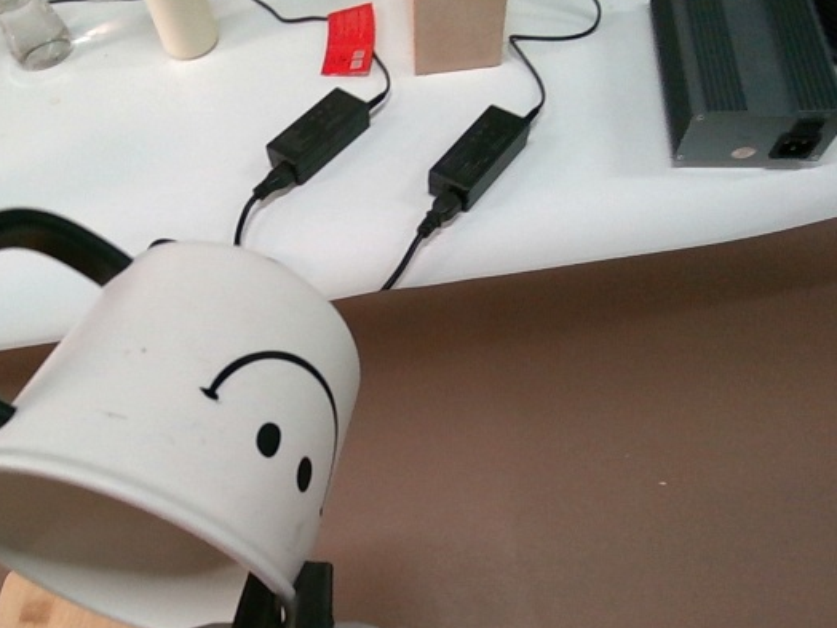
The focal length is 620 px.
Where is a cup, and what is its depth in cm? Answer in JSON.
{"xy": [157, 467], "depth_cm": 12.0}
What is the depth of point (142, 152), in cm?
66.7
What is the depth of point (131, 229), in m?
0.617
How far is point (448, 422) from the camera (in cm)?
47.2
